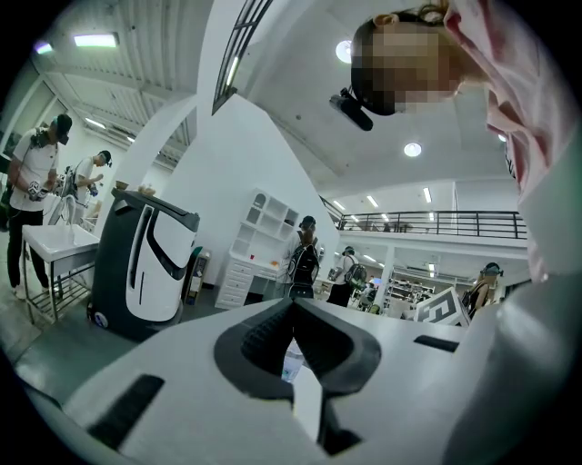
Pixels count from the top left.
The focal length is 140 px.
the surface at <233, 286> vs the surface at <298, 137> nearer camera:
the surface at <233, 286>
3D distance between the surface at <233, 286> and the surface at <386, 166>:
6.9 metres
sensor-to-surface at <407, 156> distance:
3.9 metres
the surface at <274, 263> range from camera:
2.5 metres
